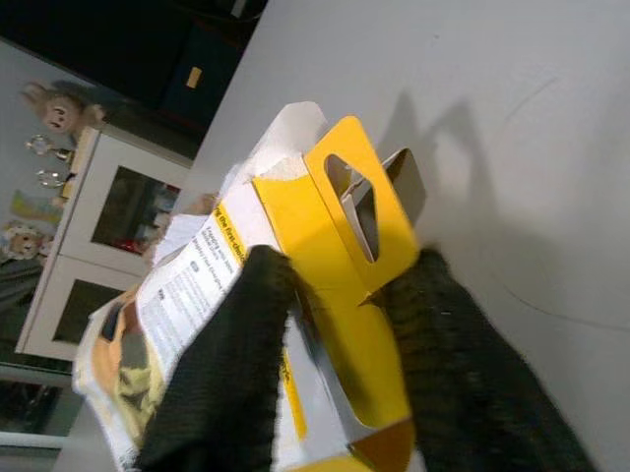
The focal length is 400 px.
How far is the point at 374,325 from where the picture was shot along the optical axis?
96 mm

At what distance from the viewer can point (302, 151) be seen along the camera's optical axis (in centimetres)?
12.5

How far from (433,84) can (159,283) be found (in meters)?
0.134

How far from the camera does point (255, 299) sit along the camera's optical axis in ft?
0.254

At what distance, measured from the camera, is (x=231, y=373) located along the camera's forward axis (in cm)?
6.3

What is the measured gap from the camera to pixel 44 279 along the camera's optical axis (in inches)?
45.09

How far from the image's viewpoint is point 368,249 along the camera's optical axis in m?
0.099

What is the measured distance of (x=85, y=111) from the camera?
1172mm

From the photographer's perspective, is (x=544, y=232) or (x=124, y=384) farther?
(x=124, y=384)

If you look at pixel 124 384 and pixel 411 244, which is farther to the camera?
pixel 124 384

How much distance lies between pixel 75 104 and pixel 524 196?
52.76 inches

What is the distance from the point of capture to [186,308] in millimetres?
151

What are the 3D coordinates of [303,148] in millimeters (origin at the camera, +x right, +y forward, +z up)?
(-4, 127, 27)

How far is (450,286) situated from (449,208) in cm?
3.8

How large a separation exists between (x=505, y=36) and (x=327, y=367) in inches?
4.51

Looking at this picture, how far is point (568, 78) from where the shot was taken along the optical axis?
0.102 meters

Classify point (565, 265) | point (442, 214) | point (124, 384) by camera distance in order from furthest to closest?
point (124, 384)
point (442, 214)
point (565, 265)

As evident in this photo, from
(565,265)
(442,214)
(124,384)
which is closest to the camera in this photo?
(565,265)

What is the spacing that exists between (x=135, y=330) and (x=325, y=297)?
0.335ft

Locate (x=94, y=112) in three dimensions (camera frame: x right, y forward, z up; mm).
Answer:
(-649, 1170, 354)

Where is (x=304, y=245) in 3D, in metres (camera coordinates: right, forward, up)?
(-0.003, 0.107, -0.003)

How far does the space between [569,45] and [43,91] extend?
55.68 inches
